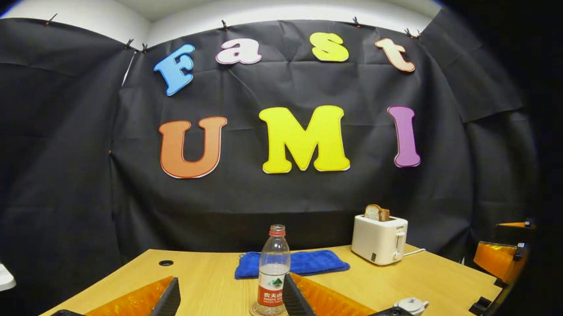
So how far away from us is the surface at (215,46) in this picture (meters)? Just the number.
0.865
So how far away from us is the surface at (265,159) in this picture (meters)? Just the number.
0.729
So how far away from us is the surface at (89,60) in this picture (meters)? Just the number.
0.567
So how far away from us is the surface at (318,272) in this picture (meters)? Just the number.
0.492
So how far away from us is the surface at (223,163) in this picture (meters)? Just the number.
0.721
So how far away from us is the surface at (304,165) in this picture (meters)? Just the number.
0.727
